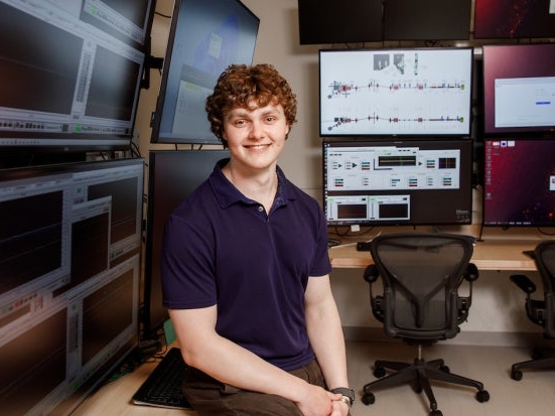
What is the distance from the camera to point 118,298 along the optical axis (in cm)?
137

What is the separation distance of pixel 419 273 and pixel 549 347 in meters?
1.49

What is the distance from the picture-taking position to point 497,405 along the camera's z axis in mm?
2885

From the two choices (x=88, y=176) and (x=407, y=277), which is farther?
(x=407, y=277)

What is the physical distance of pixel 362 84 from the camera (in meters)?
3.36

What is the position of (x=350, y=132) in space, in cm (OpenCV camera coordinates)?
(46, -48, 341)

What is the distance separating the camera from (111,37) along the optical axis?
4.45 ft

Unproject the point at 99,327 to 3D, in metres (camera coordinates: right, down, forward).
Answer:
(-0.43, 0.29, 1.26)

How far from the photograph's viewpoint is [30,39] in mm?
1032

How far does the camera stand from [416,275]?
283 centimetres

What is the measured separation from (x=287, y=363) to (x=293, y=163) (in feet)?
8.02

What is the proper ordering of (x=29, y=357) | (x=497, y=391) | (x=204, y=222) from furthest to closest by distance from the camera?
(x=497, y=391) → (x=204, y=222) → (x=29, y=357)

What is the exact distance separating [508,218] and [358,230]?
0.93 metres

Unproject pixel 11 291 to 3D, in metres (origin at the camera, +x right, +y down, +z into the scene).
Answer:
(-0.47, 0.15, 0.91)

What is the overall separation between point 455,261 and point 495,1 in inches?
65.1

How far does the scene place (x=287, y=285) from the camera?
1.35m

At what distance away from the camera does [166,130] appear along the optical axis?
1.82 meters

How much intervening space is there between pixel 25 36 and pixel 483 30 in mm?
2980

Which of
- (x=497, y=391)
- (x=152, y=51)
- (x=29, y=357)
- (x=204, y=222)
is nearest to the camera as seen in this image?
(x=29, y=357)

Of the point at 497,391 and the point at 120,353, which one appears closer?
the point at 120,353

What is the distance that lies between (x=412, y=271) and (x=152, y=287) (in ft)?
5.59

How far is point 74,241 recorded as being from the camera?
112 centimetres

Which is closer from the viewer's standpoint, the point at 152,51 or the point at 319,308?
the point at 319,308
